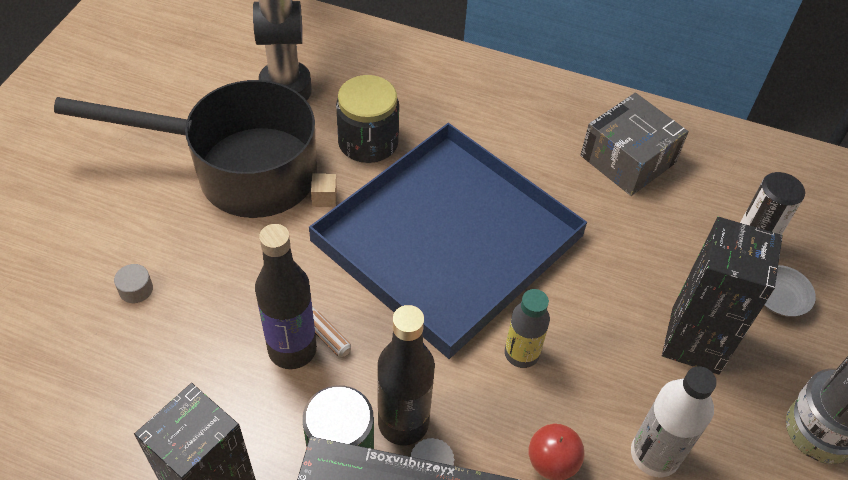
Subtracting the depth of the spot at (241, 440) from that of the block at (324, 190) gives thirty-five centimetres.
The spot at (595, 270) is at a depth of one hundred nineteen centimetres.
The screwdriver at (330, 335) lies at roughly one hundred nine centimetres from the camera.
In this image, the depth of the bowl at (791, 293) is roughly one hundred seventeen centimetres.
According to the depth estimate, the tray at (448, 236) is one hundred twenty-one centimetres from the camera.
